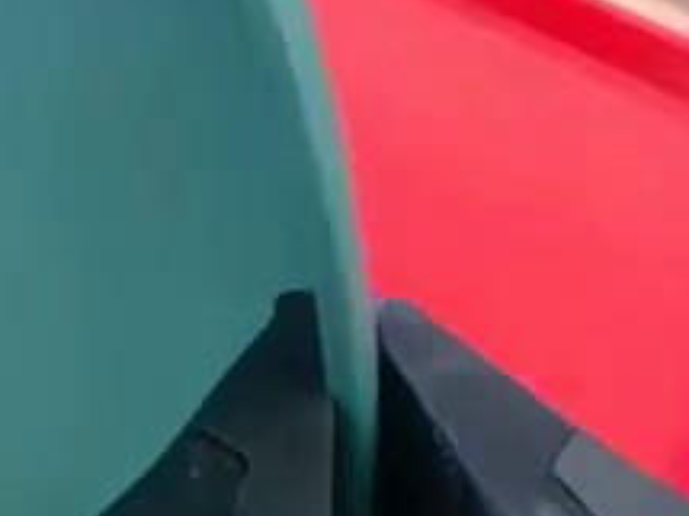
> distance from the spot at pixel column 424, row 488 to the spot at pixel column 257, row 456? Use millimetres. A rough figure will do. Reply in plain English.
The direct distance between the spot at pixel column 424, row 488 and the spot at pixel column 257, row 456 works out to 16 mm.
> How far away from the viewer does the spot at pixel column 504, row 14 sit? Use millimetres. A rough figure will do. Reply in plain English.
In this image, the depth of the spot at pixel column 504, row 14 is roughly 469 mm.
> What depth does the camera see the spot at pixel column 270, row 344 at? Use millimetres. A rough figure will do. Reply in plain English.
The estimated depth of the spot at pixel column 270, row 344 from the camera is 92 mm.
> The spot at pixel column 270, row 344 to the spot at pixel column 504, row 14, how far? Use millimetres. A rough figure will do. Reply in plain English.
The distance separating the spot at pixel column 270, row 344 and the spot at pixel column 504, row 14 is roughly 402 mm.
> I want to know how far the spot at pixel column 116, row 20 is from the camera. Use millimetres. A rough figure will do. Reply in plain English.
The range from the camera to the spot at pixel column 116, row 20 is 112 mm.
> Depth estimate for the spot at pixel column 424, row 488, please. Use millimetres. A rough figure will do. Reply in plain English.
The spot at pixel column 424, row 488 appears at a camera distance of 82 mm.
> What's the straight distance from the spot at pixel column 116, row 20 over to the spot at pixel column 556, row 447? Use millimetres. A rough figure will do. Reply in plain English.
Between the spot at pixel column 116, row 20 and the spot at pixel column 556, row 447, the distance is 67 mm.
